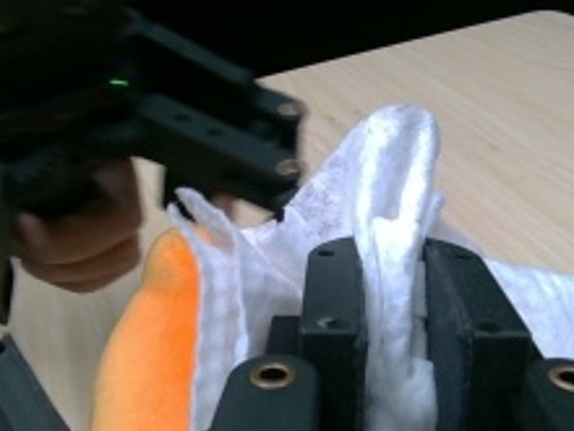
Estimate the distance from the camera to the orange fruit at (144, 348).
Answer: ~11.7 centimetres
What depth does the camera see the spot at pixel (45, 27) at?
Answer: ~14.8 centimetres
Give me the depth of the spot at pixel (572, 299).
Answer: ~10.6 centimetres
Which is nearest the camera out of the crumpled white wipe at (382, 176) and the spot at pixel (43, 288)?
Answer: the crumpled white wipe at (382, 176)
